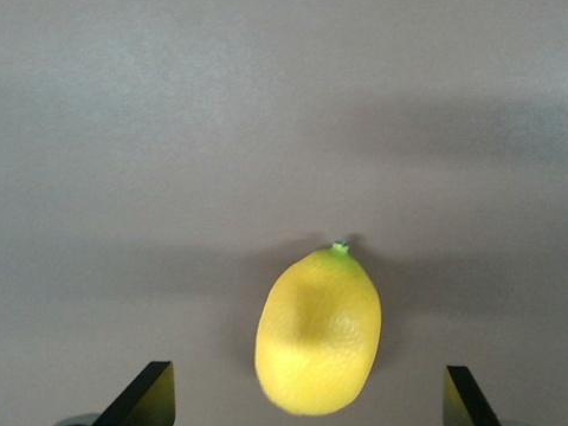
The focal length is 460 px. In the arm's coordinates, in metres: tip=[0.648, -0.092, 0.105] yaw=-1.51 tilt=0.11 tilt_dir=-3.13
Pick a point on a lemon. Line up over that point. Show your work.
Lemon: at (316, 331)
Spot straight below the gripper: (316, 328)
Gap right in the image: about 0.000 m
Gap up in the image: about -0.002 m
Image right, in the arm's axes = (cos(yaw), sin(yaw)) = (cos(-1.51), sin(-1.51)) = (0.061, -0.998)
Image up, in the arm's axes = (-sin(yaw), cos(yaw)) = (0.998, 0.061)
Move = gap right * image right + gap up * image up = 0.000 * (0.061, -0.998) + (-0.002) * (0.998, 0.061) = (-0.002, 0.000) m
Target = tip + move = (0.648, -0.092) + (-0.002, 0.000) = (0.646, -0.092) m
Length of the move = sqrt((-0.002)^2 + 0.000^2) = 0.002 m
Lined up before the move (within 0.02 m)? 0.002 < 0.02, so yes
